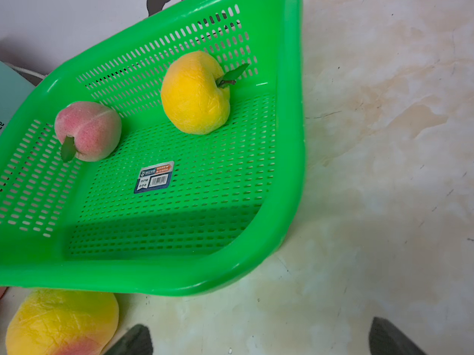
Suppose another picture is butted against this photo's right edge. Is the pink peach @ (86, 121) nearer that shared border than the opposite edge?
No

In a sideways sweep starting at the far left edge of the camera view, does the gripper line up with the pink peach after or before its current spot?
Before

